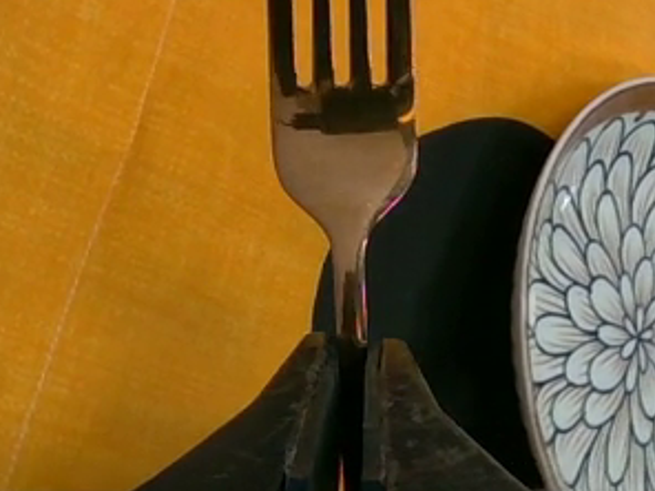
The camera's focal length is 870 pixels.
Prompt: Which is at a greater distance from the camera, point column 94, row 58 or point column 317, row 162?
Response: Point column 94, row 58

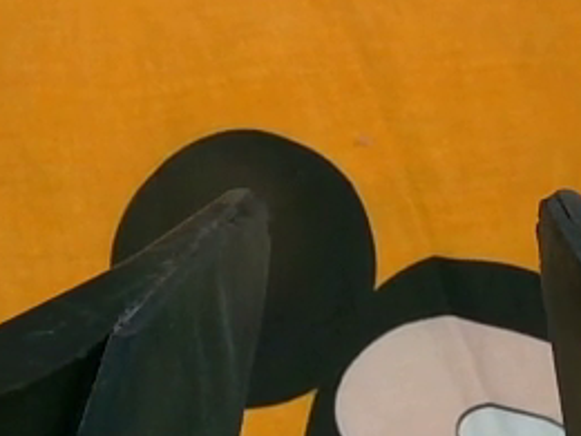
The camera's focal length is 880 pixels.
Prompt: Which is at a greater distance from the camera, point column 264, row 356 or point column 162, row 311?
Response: Point column 264, row 356

